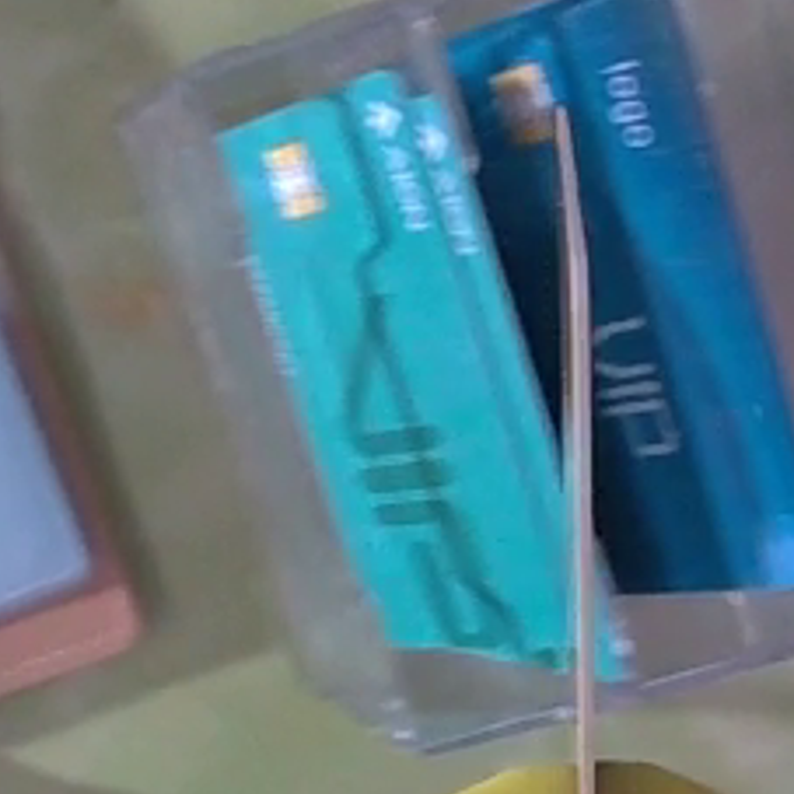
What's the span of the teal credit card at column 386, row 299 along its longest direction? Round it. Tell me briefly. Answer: Somewhere around 0.09 m.
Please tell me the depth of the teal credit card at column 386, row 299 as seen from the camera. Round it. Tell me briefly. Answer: Depth: 0.20 m.
